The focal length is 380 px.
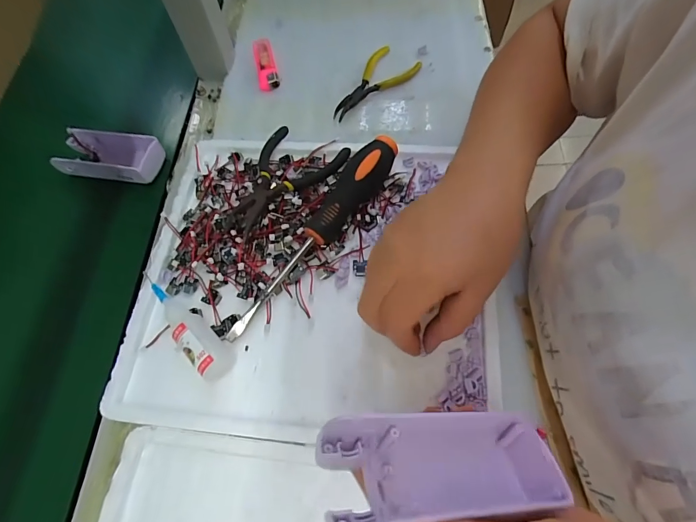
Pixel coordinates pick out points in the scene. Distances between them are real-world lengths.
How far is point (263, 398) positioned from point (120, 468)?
0.322 ft

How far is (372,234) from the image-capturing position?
317mm

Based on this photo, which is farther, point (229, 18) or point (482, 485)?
point (229, 18)

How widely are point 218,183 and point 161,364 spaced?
162 mm

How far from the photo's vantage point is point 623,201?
0.190 metres

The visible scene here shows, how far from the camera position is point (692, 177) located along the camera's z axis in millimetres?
164

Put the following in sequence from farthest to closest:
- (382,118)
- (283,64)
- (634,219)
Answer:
(283,64), (382,118), (634,219)

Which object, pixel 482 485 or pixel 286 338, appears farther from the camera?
pixel 286 338

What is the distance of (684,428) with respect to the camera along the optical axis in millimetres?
155

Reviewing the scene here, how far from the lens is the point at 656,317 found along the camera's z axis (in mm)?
166

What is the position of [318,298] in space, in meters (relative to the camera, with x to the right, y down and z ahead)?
(-0.023, 0.029, 0.296)

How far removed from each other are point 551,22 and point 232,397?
378 millimetres

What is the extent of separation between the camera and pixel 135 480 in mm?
245

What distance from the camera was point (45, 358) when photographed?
2.448 feet

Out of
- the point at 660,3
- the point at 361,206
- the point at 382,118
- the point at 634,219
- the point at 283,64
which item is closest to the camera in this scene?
the point at 634,219

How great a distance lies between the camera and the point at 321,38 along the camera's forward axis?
1.689ft

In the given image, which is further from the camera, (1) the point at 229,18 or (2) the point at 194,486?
(1) the point at 229,18

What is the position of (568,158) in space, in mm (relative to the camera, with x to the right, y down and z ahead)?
(250, -116, 433)

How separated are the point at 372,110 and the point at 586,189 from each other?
0.248 m

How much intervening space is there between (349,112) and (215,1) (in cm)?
17.7

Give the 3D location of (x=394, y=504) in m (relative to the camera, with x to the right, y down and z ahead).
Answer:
(0.020, 0.103, 0.161)

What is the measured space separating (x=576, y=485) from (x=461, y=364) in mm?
101

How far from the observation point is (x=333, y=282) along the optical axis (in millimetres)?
303
